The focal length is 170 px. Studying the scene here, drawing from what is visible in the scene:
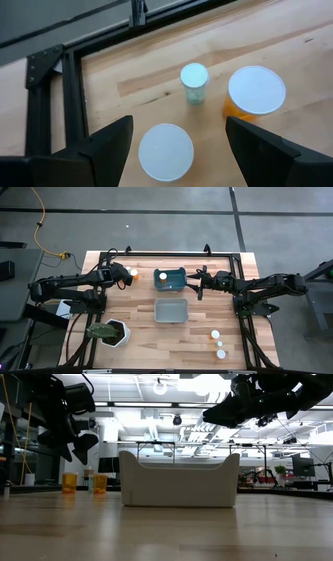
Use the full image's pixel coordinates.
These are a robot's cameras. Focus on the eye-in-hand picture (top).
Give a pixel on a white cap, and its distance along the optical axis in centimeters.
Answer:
(166, 151), 13.5 centimeters

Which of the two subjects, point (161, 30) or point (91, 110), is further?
point (161, 30)

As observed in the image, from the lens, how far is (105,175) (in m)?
0.070

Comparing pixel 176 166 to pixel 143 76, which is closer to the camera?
pixel 176 166

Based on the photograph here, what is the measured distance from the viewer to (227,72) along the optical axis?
0.745 feet

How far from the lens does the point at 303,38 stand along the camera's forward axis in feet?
0.750

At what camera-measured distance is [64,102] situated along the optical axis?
23.2 centimetres

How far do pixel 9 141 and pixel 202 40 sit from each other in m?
0.311

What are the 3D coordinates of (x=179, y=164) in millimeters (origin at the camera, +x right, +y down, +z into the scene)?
(9, 54, 130)

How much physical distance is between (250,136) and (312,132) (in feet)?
0.528

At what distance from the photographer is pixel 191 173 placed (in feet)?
0.616

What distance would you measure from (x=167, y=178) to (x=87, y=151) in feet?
0.275

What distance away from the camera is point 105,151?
68 millimetres

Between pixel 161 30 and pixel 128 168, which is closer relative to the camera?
pixel 128 168

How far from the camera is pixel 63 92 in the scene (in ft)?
0.777

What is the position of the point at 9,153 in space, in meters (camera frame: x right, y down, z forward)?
(-0.213, 0.080, 0.225)

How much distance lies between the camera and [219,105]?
0.696ft

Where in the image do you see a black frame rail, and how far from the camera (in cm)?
[72,93], 23.6 cm

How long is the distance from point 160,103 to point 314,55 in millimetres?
211
